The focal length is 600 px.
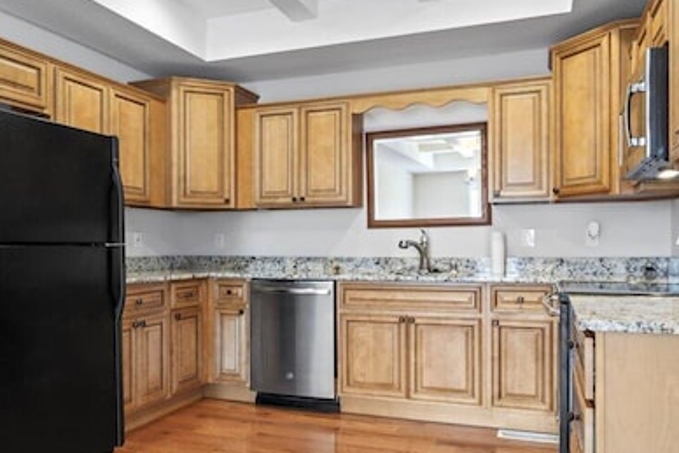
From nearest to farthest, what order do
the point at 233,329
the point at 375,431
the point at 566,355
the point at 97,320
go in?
1. the point at 566,355
2. the point at 97,320
3. the point at 375,431
4. the point at 233,329

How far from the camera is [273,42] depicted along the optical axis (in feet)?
13.1

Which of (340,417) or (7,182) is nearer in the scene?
(7,182)

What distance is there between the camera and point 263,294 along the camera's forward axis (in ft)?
13.2

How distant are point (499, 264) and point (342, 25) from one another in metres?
1.82

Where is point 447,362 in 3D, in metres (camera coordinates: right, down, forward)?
(0.65, 0.84, 3.64)

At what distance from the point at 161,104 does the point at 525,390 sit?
9.85 feet

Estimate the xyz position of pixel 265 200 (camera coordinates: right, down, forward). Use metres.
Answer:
(-0.54, -0.19, 4.30)

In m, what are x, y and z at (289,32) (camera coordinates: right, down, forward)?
(-0.33, -1.26, 3.94)

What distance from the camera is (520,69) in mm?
4052

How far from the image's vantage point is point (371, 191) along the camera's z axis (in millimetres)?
4381

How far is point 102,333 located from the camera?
2.85 metres

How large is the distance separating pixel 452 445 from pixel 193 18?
3133 millimetres

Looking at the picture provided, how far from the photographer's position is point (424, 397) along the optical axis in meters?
3.67

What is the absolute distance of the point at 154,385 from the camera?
3.61 m

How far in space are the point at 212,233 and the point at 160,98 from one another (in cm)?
115

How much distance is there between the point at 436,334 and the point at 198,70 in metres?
2.53

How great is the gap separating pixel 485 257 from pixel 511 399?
99cm

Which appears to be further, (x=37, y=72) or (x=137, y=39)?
(x=137, y=39)

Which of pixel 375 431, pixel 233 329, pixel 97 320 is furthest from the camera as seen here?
pixel 233 329

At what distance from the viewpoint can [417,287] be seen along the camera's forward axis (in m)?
3.70

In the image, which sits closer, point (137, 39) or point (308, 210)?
point (137, 39)

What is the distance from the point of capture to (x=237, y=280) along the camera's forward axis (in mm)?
4121
